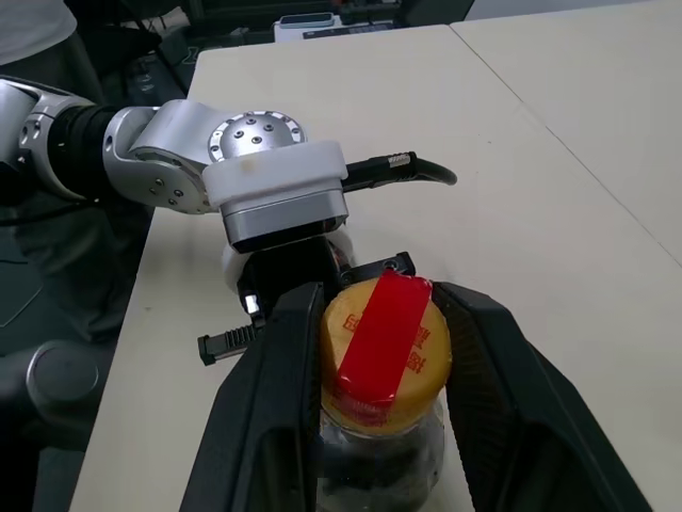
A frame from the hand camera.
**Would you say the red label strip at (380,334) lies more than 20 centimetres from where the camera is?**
No

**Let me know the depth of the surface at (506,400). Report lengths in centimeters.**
Estimated at 6 centimetres.

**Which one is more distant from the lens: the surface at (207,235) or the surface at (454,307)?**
My answer is the surface at (207,235).

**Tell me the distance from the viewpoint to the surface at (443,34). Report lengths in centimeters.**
Close to 58 centimetres.

